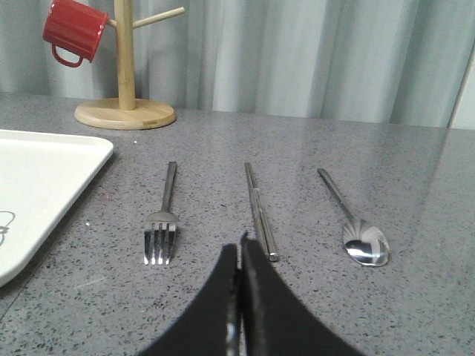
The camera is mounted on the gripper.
Prompt: Sideways, where's the spoon at [355, 224] compared to the fingertips? No need to be exact.
Response: Right: 4 inches.

Prompt: What's the distance between the gripper's fingertips and the fork? No need to be exact.
Response: 7 inches.

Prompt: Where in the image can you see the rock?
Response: Rock not visible.

